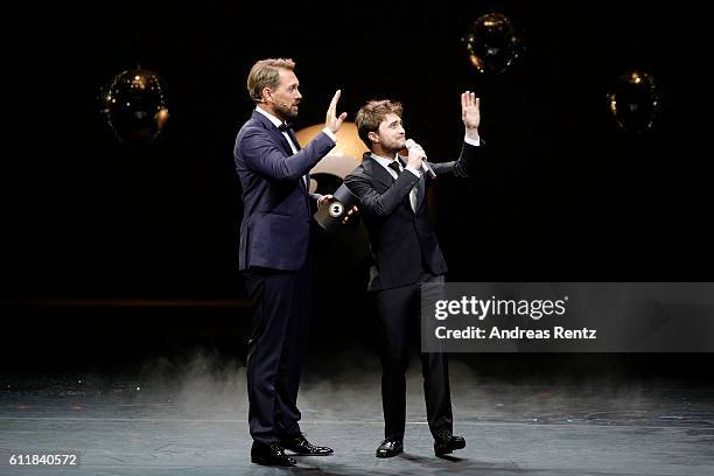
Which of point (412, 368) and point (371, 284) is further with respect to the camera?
point (412, 368)

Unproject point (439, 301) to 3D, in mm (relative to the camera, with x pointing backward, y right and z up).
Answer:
(-9375, 323, -250)

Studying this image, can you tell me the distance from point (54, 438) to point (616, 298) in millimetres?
13104

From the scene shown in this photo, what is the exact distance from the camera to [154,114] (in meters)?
18.3

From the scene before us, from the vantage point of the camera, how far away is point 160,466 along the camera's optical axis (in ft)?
28.9

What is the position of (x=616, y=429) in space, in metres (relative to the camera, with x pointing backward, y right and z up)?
(-10.48, 1.14, -0.84)

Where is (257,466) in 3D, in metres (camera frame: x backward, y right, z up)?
(-8.86, -0.37, -0.85)

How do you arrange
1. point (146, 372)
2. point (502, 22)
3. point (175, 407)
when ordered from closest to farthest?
point (175, 407) < point (146, 372) < point (502, 22)

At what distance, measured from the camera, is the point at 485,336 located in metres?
19.5

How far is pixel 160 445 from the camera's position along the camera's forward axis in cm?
974

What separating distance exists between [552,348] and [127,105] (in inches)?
146

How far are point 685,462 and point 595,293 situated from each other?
14083 millimetres

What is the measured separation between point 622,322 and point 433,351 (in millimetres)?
10908

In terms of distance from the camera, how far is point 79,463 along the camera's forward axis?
8.88 meters

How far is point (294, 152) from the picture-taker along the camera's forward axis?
9.31 m

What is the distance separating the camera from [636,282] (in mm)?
23750

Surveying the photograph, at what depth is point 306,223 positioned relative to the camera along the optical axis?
9.15m

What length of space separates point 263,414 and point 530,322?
38.3 feet

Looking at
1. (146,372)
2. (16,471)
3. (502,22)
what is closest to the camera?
(16,471)

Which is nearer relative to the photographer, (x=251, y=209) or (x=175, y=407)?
(x=251, y=209)

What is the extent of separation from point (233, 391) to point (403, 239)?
13.4 ft

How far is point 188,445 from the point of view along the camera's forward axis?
9.75 metres

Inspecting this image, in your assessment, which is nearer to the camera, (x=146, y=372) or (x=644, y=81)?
(x=146, y=372)
